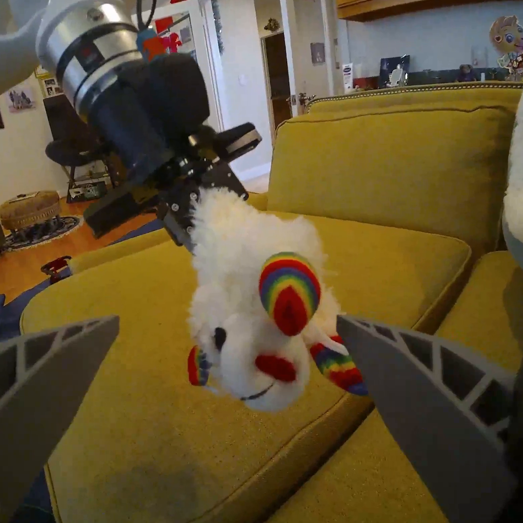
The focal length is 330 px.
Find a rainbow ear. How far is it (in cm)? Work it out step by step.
Position in the image: (288, 287)
Opposite edges: (264, 308), (316, 275)
Size in pixels = sqrt((316 - 264)^2 + (308 - 275)^2) = 62 px
Physical size: about 2.2 cm
Distance = focal length * physical size / size in pixels = 330 * 2.2 / 62 = 11.7 cm
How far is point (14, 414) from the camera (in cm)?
6.1
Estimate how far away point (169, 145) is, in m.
0.210
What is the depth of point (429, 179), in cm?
61.8
